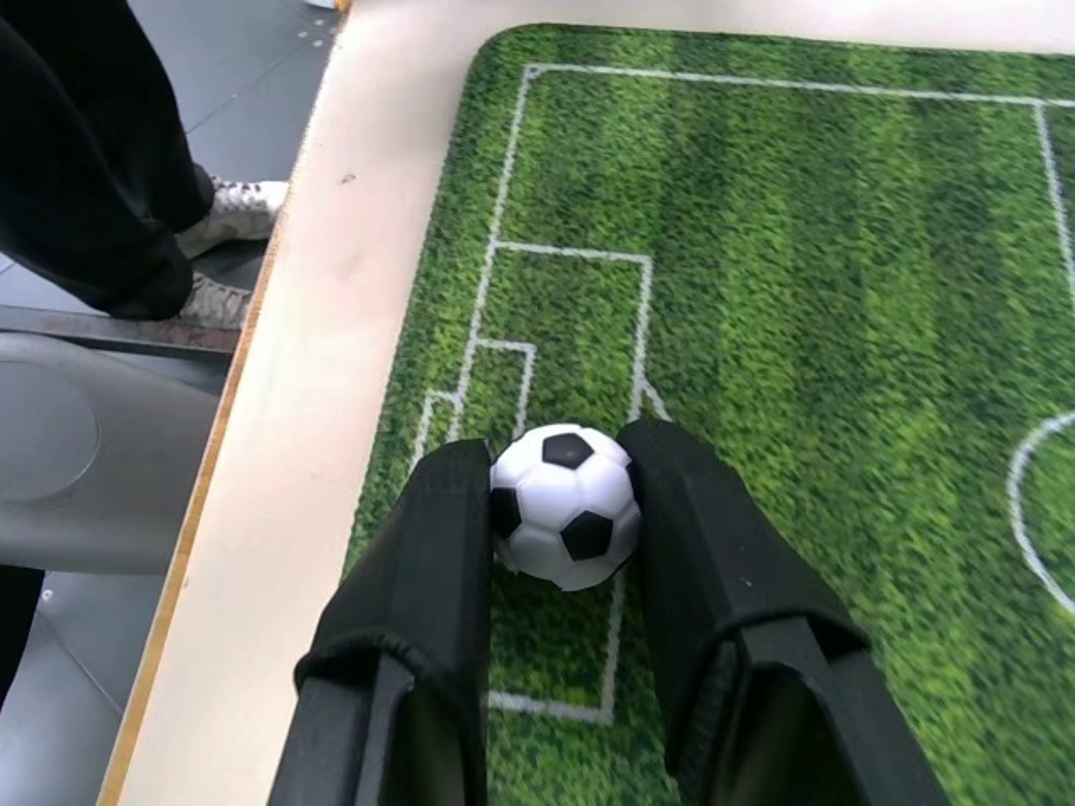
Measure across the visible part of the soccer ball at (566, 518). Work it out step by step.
Actual span ≈ 2.2 cm
Edges: (561, 423), (570, 589)
Apparent span = √((570 - 561)² + (589 - 423)²) = 166 px
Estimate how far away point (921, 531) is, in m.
0.10
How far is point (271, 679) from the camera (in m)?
0.10
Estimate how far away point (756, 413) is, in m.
0.11
